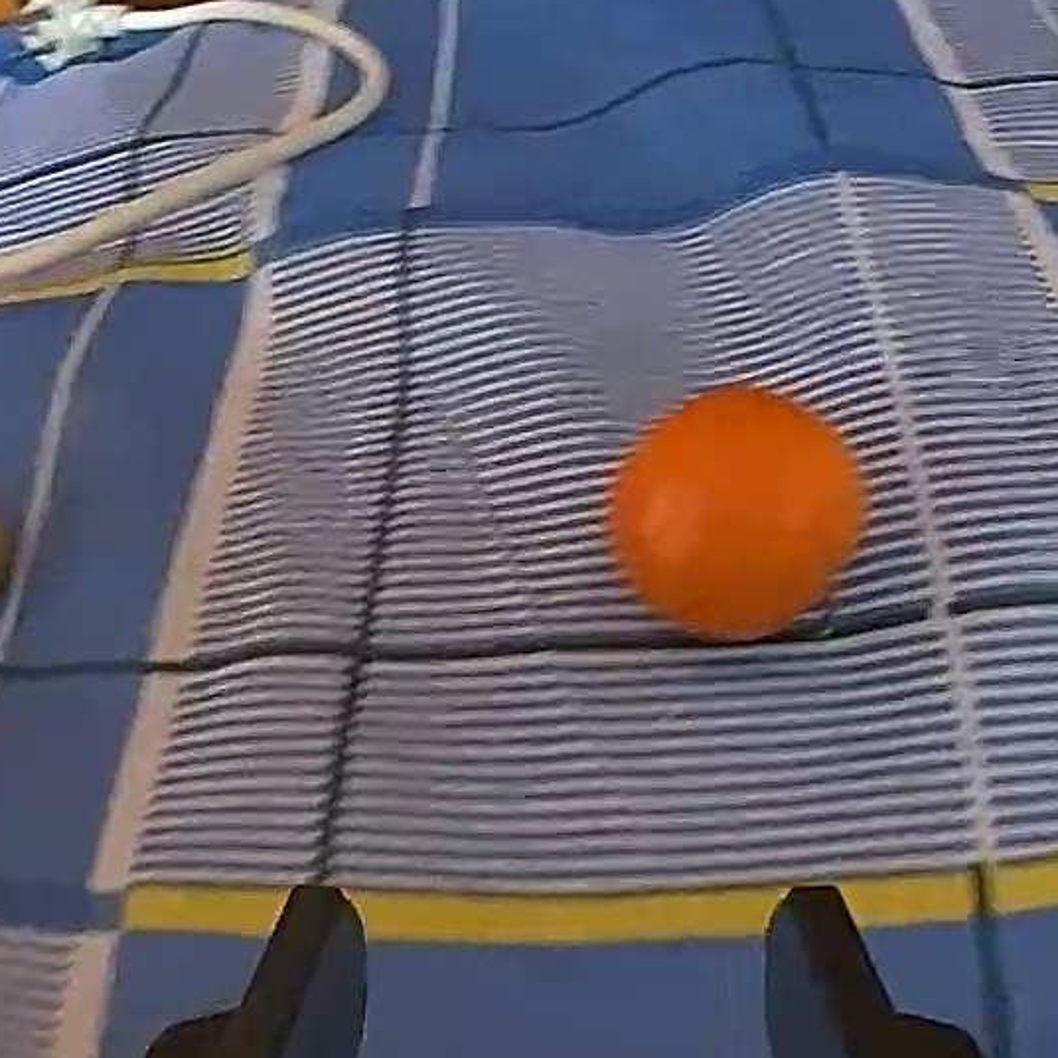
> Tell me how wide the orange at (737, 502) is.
Around 3.5 cm
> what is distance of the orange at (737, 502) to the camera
Around 17.0 cm
